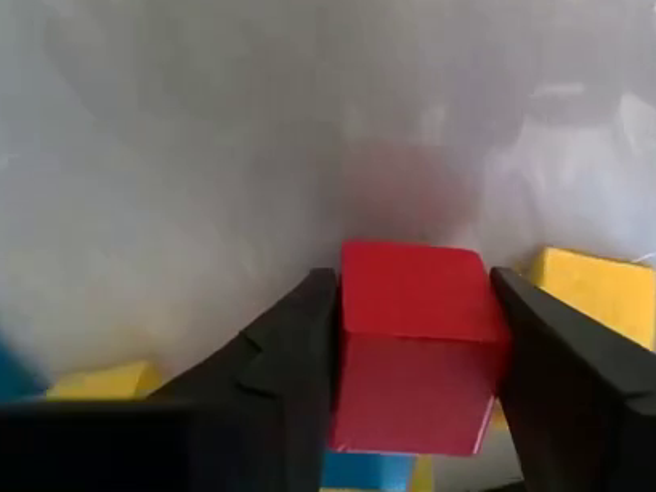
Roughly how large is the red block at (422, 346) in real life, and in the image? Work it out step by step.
Actual size ≈ 3.9 cm
Edges: (416, 452), (428, 247)
Size in pixels = √((428 - 416)² + (452 - 247)²) = 205 px
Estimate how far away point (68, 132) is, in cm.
11.5
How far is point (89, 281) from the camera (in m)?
0.138
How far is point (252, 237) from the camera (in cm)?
12.9
